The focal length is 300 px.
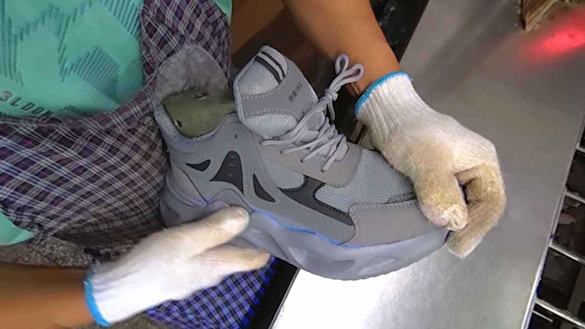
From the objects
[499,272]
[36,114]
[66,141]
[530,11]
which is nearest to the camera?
[36,114]

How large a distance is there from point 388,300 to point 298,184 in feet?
0.575

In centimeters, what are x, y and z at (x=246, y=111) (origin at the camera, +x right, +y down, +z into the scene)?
(-3.5, -4.0, 22.8)

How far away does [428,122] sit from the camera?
24.6 cm

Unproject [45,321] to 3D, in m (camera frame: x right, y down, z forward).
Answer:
(-0.209, 0.132, 0.256)

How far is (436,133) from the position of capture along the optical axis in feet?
0.787

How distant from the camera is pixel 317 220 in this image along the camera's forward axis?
0.253m

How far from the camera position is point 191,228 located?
0.885ft

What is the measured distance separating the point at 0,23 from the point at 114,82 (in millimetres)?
76

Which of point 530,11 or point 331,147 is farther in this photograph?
point 530,11

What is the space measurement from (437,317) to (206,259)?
250 mm

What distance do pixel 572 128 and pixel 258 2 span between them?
73.2cm

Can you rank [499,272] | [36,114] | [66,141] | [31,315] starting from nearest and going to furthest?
[36,114], [66,141], [31,315], [499,272]

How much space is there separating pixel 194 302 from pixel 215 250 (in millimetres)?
213

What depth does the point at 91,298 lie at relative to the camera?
258mm

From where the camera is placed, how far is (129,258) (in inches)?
10.55

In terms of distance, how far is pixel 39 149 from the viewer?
0.208 metres

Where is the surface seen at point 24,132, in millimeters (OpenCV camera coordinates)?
(-177, -21, 200)

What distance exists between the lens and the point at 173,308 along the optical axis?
1.466 ft

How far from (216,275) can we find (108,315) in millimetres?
94

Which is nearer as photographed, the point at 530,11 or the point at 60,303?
the point at 60,303

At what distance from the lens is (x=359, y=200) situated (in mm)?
248

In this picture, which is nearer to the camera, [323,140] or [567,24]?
[323,140]
